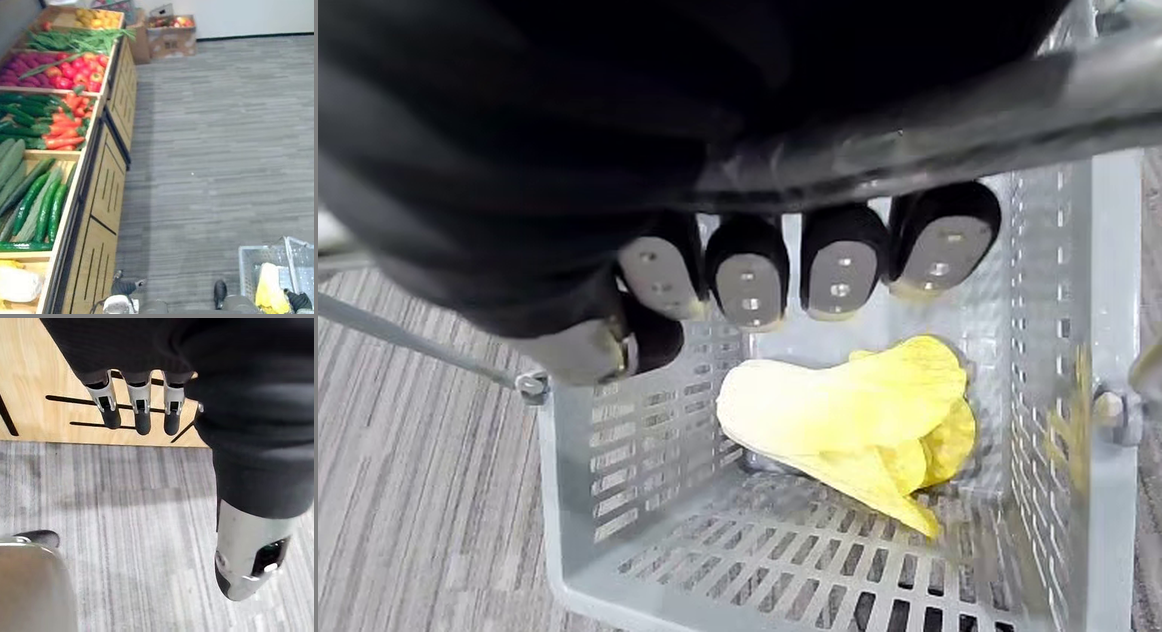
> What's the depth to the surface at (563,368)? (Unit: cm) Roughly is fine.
Approx. 10 centimeters
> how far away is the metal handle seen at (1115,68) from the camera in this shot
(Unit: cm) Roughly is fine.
Approx. 4 centimeters
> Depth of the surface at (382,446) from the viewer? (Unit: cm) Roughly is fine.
Approx. 94 centimeters
